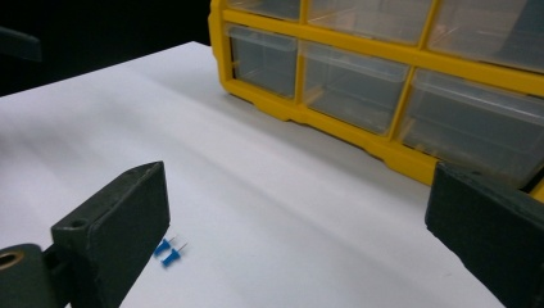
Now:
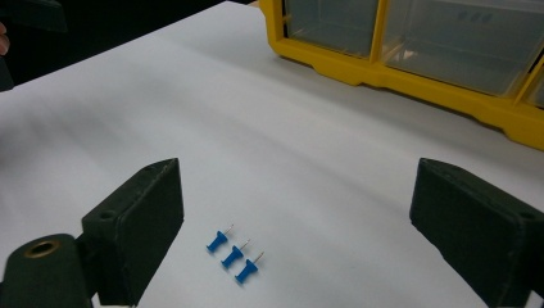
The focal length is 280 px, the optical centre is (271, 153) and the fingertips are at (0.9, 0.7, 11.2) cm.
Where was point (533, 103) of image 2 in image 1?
[400, 141]
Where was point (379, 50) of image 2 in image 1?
[301, 94]
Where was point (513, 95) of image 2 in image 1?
[387, 135]
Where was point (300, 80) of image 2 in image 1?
[243, 114]
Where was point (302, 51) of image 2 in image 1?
[245, 91]
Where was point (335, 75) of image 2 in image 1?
[270, 111]
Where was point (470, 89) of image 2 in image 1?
[362, 128]
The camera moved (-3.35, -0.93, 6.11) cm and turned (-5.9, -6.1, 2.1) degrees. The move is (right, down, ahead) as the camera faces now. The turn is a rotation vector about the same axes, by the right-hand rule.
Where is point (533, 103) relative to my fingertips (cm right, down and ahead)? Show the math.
Same point in image 1: (400, 141)
Lens distortion: small
Corrected for the turn = (400, 141) rotated by (5.9, 6.1, -2.1) degrees = (439, 105)
Parallax in x = 439 − 533 = -94 px
Pixels from centre = 439 − 271 = 168 px
Depth = (focal length × move right − pixels from centre × move ahead) / parallax = (280 × (-3.35) − 168 × 6.11) / (-94) = (-938 − 1026.48) / (-94) = -1964.48 / (-94) = 20.9 cm
Right of the camera ≈ 19.7 cm
Down from the camera ≈ -3.8 cm
Offset = (right, down, depth) − fingertips = (19.7, -3.8, 20.9) − (0.9, 0.7, 11.2) = (18.8, -4.5, 9.7) cm
If I closed now, would that point be between the fingertips? no
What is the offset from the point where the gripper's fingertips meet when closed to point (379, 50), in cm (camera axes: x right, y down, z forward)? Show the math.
Same point in image 1: (301, 94)
Lens distortion: small
Corrected for the turn = (301, 94) rotated by (5.9, 6.1, -2.1) degrees = (330, 60)
Parallax in x = 330 − 379 = -49 px
Pixels from centre = 330 − 271 = 59 px
Depth = (focal length × move right − pixels from centre × move ahead) / parallax = (280 × (-3.35) − 59 × 6.11) / (-49) = (-938 − 360.49) / (-49) = -1298.49 / (-49) = 26.5 cm
Right of the camera ≈ 10.3 cm
Down from the camera ≈ -9.9 cm
Offset = (right, down, depth) − fingertips = (10.3, -9.9, 26.5) − (0.9, 0.7, 11.2) = (9.4, -10.6, 15.3) cm
If I closed now, would that point be between the fingertips? no
